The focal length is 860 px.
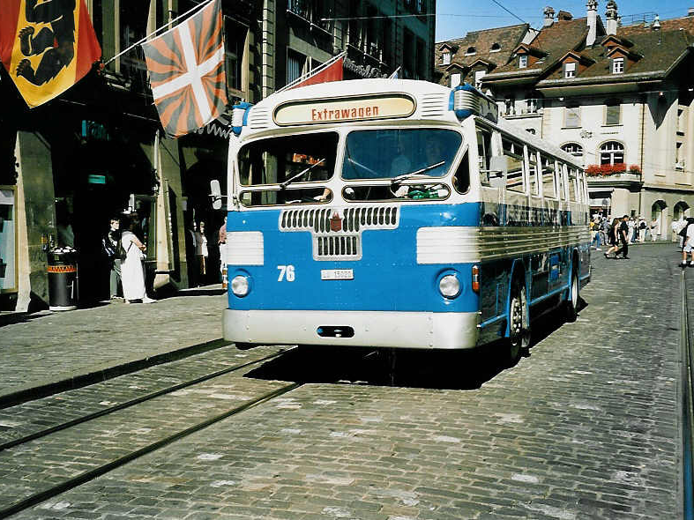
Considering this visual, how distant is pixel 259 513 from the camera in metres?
4.62

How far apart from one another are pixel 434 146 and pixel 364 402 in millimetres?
2456

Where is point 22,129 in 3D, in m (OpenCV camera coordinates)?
(-5.95, -2.40, 15.62)

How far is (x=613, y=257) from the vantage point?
38.0m

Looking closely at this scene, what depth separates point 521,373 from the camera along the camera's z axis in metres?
9.27

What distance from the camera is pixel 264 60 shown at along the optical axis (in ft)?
82.7

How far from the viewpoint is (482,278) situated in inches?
321

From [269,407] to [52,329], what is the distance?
6.60 m

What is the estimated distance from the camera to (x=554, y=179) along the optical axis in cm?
1275

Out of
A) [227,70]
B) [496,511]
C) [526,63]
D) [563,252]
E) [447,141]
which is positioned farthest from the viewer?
[526,63]

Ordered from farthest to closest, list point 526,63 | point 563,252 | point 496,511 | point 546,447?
1. point 526,63
2. point 563,252
3. point 546,447
4. point 496,511

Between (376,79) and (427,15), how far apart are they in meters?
34.0

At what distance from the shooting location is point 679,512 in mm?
4786

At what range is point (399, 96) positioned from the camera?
26.9 feet

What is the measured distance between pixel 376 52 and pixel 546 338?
25.5 meters

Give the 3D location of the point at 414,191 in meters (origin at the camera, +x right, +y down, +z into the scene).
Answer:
(0.63, -0.64, 8.04)

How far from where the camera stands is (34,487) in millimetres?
5107

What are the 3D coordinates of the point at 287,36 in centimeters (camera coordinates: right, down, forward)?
(-188, -701, 2690)

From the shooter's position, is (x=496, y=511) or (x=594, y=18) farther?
(x=594, y=18)

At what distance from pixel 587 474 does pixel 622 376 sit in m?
3.85

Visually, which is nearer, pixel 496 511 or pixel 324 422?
pixel 496 511

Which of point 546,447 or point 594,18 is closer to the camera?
point 546,447

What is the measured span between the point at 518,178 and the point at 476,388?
285 cm
